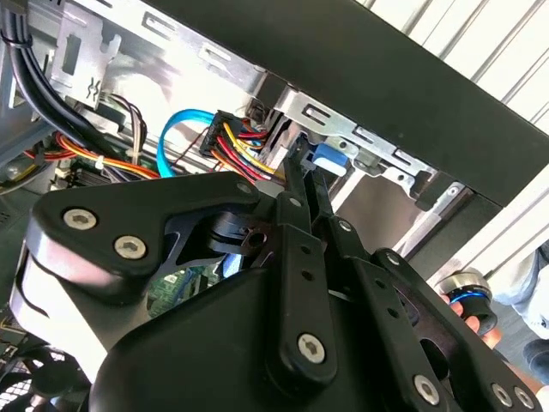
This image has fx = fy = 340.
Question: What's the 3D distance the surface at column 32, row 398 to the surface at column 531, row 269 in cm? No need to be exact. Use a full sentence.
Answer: As the crow flies, the surface at column 32, row 398 to the surface at column 531, row 269 is 84 centimetres.

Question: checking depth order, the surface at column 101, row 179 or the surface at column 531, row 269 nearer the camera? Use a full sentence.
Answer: Measured from the camera, the closer of the surface at column 101, row 179 and the surface at column 531, row 269 is the surface at column 101, row 179.

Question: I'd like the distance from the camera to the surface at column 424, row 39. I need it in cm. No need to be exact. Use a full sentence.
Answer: The distance from the camera to the surface at column 424, row 39 is 28 centimetres.

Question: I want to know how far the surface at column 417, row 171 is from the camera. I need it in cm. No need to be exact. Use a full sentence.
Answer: The scene depth at the surface at column 417, row 171 is 16 centimetres.

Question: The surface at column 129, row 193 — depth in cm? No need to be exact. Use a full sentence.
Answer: From the lens, the surface at column 129, row 193 is about 9 centimetres away.

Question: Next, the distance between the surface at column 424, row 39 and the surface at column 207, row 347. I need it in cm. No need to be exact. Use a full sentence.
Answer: The estimated distance from the surface at column 207, row 347 to the surface at column 424, row 39 is 31 centimetres.

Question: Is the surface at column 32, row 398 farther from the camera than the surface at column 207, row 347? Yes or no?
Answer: Yes.

